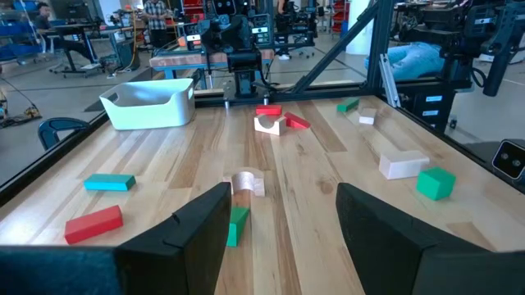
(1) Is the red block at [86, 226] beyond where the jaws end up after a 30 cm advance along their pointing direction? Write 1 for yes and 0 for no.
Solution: 0
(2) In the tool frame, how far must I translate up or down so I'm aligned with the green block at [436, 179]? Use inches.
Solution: 3.9 in down.
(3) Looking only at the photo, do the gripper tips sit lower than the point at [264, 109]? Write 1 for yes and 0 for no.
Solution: 1.
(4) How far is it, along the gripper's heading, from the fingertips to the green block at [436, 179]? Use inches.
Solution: Around 8.4 in.
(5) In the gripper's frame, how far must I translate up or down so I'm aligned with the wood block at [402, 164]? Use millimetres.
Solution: 97 mm down.
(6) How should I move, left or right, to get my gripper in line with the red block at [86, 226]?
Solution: Left.
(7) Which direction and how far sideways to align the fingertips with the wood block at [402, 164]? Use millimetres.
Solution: 191 mm right.
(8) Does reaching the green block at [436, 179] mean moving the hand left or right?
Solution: Right.
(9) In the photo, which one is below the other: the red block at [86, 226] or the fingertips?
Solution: The red block at [86, 226].
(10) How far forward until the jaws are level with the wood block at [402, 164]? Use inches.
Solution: Around 10.3 in.
